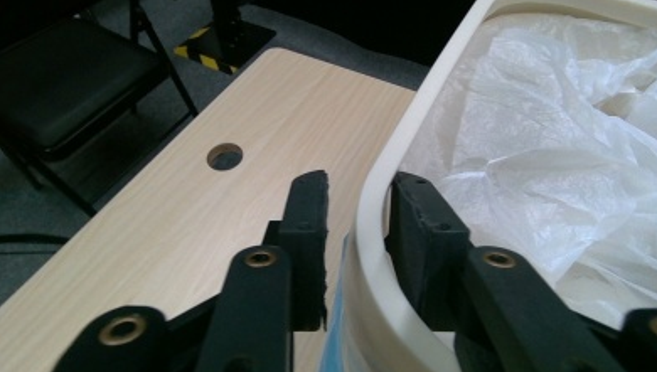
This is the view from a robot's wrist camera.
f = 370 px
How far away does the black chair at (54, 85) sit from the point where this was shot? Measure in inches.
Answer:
34.9 inches
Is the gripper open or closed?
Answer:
The gripper is open, with its fingers on either side of the bin's rim.
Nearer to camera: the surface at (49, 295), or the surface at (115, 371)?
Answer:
The surface at (115, 371)
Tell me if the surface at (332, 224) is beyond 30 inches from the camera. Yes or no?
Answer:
No
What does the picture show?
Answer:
A black robot gripper is at the rim of a white bin lined with translucent plastic, beside a light wood tabletop with a black chair nearby.
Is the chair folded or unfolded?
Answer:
Unfolded
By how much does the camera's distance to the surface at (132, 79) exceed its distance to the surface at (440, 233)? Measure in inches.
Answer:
33.6 inches
